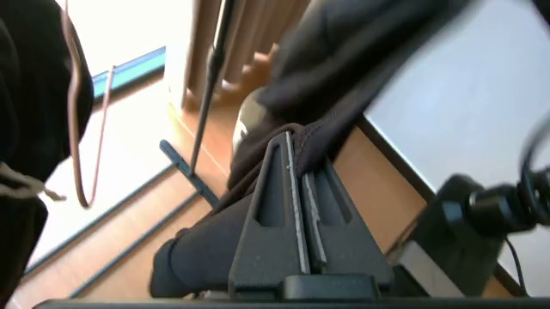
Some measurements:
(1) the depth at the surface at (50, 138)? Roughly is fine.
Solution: Roughly 0.4 metres from the viewpoint.
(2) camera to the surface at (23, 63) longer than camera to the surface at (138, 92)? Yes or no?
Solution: No.
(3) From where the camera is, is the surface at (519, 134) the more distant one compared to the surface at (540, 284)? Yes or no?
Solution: No.
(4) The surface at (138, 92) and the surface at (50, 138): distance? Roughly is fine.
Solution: Around 1.0 metres, point to point.
